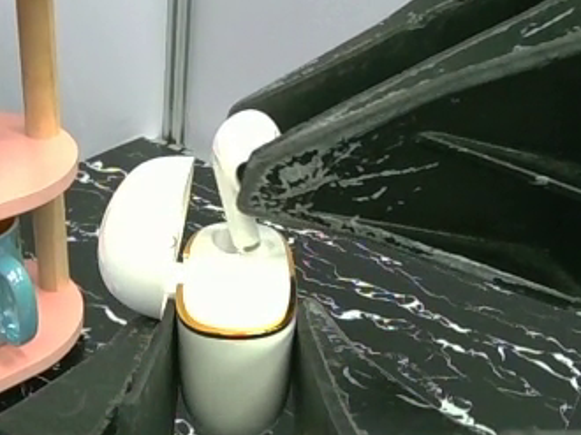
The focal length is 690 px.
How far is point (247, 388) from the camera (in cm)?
12.1
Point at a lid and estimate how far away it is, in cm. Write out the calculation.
Location: (143, 219)
Edges: (102, 222), (180, 239)
Span in pixels = √((180 − 102)² + (239 − 222)²) = 80 px
Real span ≈ 1.4 cm
Distance = focal length × real span / span in pixels = 690 × 1.4 / 80 = 12.1 cm
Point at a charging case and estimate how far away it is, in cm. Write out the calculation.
Location: (236, 298)
Edges: (136, 167), (284, 403)
Span in pixels = √((284 − 136)² + (403 − 167)²) = 279 px
Real span ≈ 5.4 cm
Distance = focal length × real span / span in pixels = 690 × 5.4 / 279 = 13.4 cm
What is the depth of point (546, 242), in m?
0.150
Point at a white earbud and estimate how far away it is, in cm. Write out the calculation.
Location: (249, 129)
Edges: (229, 229), (251, 109)
Span in pixels = √((251 − 229)² + (229 − 109)²) = 122 px
Real span ≈ 2.5 cm
Distance = focal length × real span / span in pixels = 690 × 2.5 / 122 = 14.1 cm
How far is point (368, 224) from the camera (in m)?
0.140
